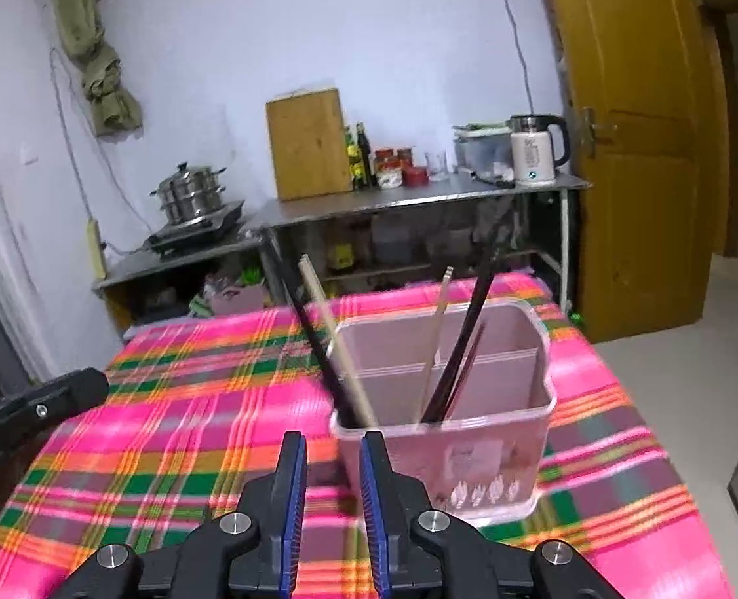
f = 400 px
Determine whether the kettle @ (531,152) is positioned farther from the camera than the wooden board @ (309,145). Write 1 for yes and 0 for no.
0
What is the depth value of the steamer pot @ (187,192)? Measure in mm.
1347 mm
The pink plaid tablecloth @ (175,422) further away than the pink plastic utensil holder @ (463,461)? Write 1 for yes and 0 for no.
1
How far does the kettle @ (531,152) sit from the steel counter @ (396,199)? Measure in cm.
48.1 cm
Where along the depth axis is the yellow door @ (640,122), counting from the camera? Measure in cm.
118.6 cm
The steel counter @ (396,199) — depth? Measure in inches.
51.5 in
